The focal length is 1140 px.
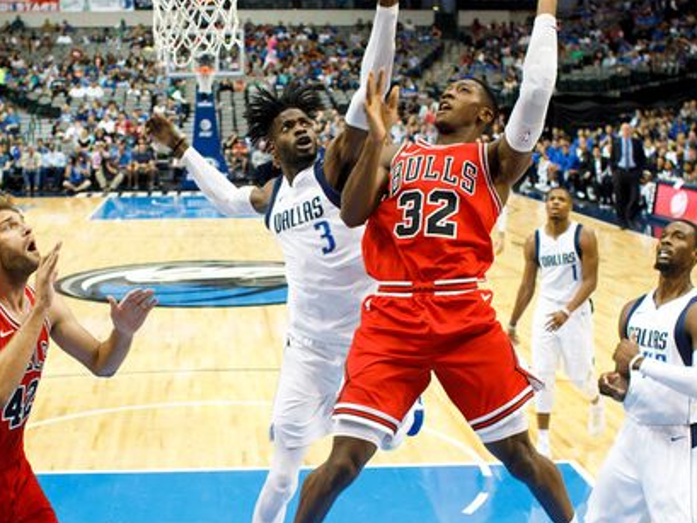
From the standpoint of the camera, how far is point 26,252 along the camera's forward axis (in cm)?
382

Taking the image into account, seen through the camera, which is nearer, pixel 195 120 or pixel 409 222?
pixel 409 222

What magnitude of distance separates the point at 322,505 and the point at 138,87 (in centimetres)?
3036

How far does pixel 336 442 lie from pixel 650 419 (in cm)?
129

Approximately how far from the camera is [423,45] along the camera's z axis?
128 feet

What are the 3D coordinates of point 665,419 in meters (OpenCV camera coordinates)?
(1.26, 0.63, 4.56)

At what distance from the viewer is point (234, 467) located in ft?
24.2

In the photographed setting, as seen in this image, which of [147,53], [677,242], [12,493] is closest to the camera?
[12,493]

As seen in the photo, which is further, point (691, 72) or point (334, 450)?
point (691, 72)

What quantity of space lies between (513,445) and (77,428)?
477 cm

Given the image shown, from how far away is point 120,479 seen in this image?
23.3 ft

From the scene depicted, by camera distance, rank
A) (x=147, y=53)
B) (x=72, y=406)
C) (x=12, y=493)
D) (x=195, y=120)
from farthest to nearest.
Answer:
(x=147, y=53) → (x=195, y=120) → (x=72, y=406) → (x=12, y=493)

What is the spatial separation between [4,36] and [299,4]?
391 inches

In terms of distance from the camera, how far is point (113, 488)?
6.92 meters

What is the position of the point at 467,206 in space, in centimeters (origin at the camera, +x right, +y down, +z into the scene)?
(45, -20, 435)

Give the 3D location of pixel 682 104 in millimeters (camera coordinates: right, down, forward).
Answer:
(9305, -4339, 32617)

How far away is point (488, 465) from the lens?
7.50m

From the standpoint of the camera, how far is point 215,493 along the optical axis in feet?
22.4

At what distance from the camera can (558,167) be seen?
26270 mm

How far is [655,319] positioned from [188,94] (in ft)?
94.0

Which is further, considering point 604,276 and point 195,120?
point 195,120

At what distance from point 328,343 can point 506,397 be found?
105 centimetres

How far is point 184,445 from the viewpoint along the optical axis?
7.89 meters
